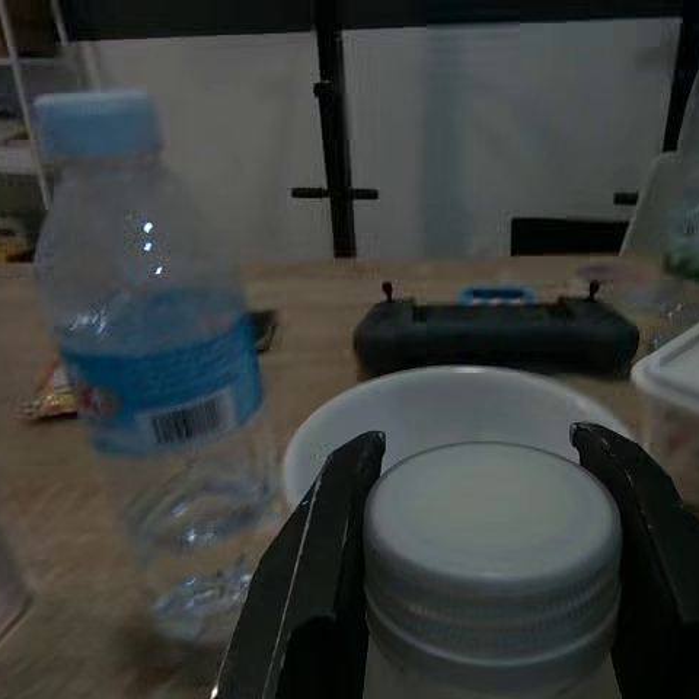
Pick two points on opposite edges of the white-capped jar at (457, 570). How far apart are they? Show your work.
Physical size: about 3.2 cm
Edge pixels: (366, 570), (619, 570)
Apparent size = 619 - 366 = 253 px
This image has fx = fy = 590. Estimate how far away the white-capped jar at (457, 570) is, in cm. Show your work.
Distance = focal length * physical size / apparent size = 590 * 3.2 / 253 = 7.5 cm
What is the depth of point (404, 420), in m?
0.278
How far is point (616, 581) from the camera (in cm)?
7.4
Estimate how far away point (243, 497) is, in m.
0.203
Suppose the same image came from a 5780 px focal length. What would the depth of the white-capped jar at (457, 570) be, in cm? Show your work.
Distance = focal length * physical size / apparent size = 5780 * 3.2 / 253 = 73.1 cm
